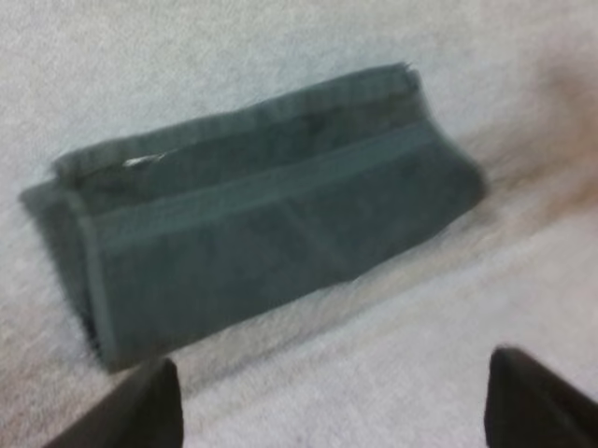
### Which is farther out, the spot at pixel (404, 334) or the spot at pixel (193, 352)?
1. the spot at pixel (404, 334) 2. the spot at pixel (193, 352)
1

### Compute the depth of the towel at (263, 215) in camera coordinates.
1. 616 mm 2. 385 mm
2

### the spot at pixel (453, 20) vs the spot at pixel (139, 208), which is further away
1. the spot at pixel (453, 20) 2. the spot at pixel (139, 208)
1

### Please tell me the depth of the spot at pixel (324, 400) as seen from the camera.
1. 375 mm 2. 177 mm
1

